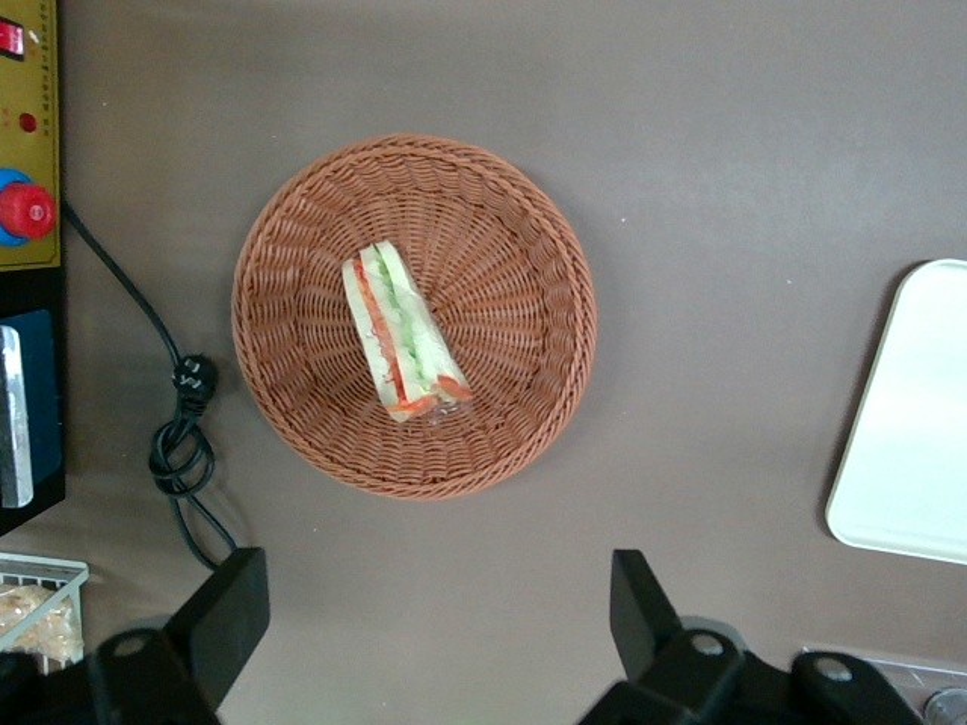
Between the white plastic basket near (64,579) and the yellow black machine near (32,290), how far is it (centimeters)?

approx. 29.1 cm

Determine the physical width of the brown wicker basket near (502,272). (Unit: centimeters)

approx. 29.2 cm

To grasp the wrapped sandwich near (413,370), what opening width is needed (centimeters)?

approx. 5.5 cm

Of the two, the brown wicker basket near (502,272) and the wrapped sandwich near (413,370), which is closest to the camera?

the wrapped sandwich

